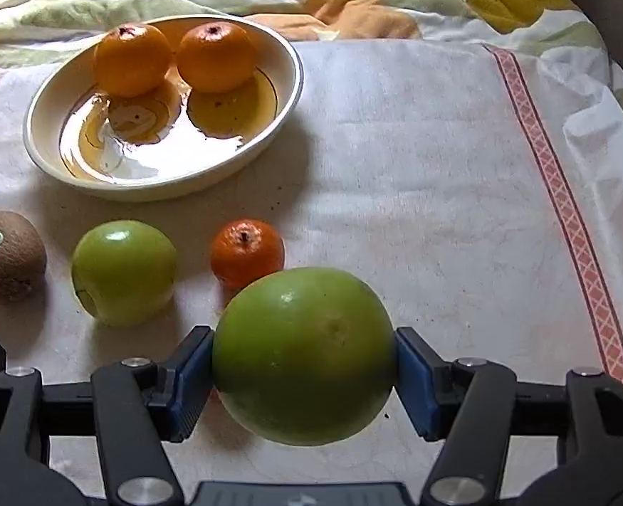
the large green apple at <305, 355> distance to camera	11.7cm
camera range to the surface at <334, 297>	12.4cm
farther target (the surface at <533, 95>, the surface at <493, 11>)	the surface at <493, 11>
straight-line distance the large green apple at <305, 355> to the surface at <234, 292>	17.2cm
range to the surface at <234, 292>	28.5cm
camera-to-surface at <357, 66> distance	40.5cm
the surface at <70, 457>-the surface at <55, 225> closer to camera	the surface at <70, 457>
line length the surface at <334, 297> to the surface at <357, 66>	32.4cm
